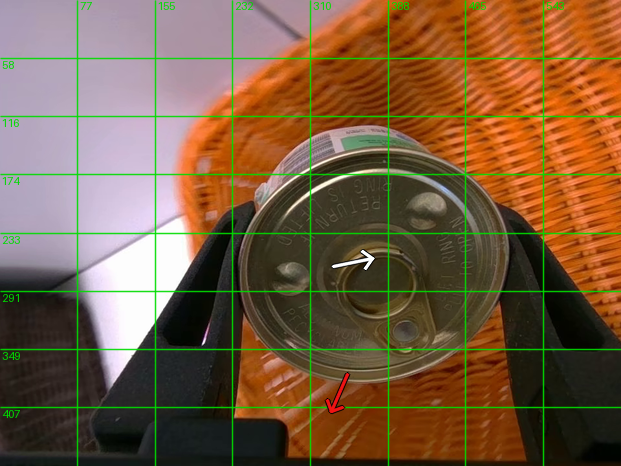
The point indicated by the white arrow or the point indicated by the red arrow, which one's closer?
the point indicated by the white arrow

